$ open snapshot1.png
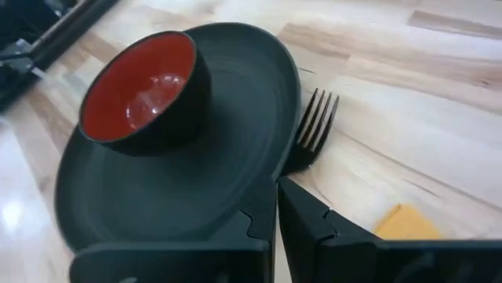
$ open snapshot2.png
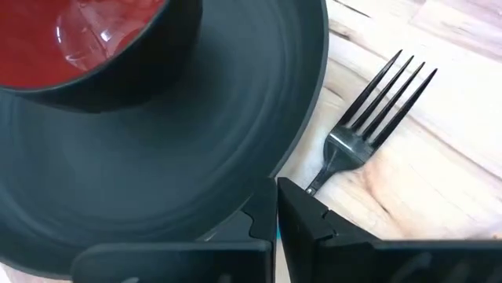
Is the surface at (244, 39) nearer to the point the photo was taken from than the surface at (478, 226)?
no

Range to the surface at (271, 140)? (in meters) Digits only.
0.144

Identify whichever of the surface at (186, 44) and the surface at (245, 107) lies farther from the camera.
surface at (245, 107)

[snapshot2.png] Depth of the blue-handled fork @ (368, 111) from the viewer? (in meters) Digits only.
0.145

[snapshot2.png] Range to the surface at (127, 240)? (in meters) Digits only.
0.142

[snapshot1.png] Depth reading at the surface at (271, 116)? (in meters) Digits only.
0.221

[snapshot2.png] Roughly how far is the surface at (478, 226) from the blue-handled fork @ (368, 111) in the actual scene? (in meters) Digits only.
0.076

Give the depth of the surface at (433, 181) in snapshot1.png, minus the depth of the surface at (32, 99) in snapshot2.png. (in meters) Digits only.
0.053

